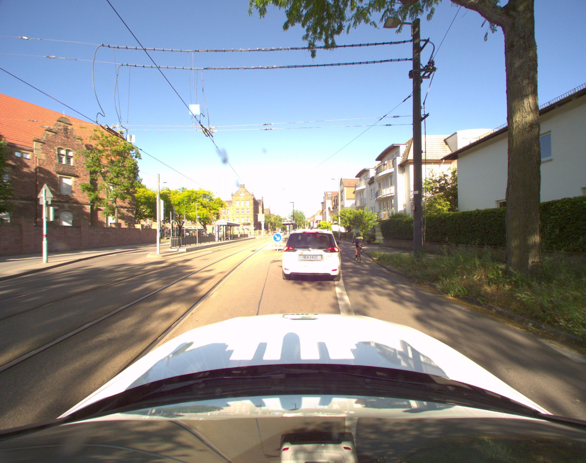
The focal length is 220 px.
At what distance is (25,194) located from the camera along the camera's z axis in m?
27.8

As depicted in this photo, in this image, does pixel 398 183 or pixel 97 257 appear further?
pixel 398 183

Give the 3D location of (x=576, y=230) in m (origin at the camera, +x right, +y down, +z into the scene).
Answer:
(7.87, 0.02, 6.19)

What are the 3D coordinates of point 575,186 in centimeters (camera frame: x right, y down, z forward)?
(1262, -194, 994)

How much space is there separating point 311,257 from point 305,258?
7.5 inches

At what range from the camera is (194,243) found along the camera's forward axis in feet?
80.0

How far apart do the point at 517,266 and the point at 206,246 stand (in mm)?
22129

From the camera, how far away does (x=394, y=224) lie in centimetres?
1679

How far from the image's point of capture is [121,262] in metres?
11.8

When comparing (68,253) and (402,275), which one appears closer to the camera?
(402,275)

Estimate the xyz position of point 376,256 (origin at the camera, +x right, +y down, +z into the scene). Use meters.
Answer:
(4.01, 1.31, 11.13)

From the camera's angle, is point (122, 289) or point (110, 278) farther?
point (110, 278)

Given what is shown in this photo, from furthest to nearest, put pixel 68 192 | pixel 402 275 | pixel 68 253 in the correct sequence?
pixel 68 192
pixel 68 253
pixel 402 275

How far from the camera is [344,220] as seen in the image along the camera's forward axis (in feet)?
115

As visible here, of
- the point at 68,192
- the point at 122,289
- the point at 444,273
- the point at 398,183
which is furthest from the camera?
the point at 68,192

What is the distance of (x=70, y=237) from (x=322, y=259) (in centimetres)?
2407

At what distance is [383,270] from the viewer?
8.73 m

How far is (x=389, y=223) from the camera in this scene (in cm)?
1769

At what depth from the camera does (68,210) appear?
3078 centimetres

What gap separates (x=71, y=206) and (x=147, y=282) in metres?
36.8

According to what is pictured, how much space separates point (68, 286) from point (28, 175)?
35608mm

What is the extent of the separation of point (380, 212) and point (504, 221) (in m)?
23.6

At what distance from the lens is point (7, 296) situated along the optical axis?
19.0 ft
